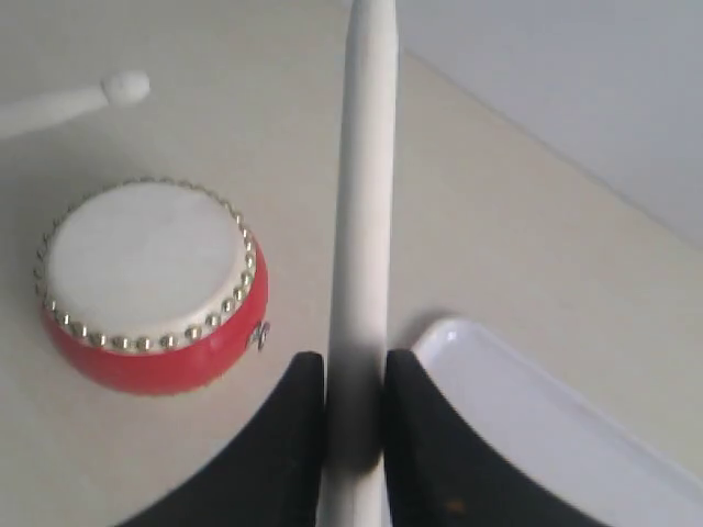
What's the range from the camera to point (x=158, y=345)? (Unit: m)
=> 0.299 m
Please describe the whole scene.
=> A dark gripper holds a long pale stick above a light-coloured surface. A small red drum with a white top sits to the left, near another pale stick with a rounded end. Part of a white tray-like object is visible at the lower right.
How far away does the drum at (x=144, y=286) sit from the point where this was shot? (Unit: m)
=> 0.310 m
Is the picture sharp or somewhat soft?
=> Somewhat soft and hazy
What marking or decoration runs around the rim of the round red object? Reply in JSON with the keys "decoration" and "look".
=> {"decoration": "a row of small round studs", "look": "shiny and metallic"}
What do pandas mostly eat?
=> Pandas mostly eat bamboo.
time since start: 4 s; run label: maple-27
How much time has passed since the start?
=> 4 seconds
